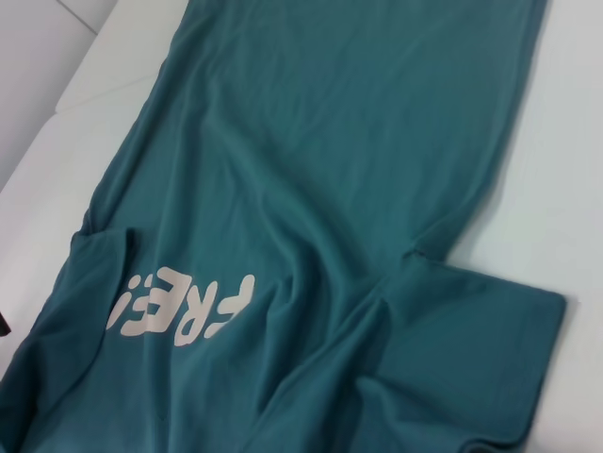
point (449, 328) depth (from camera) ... 10.9 inches
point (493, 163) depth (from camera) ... 12.6 inches
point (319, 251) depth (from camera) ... 14.1 inches
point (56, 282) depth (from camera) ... 22.4 inches
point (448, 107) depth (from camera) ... 14.4 inches
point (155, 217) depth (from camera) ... 21.0 inches
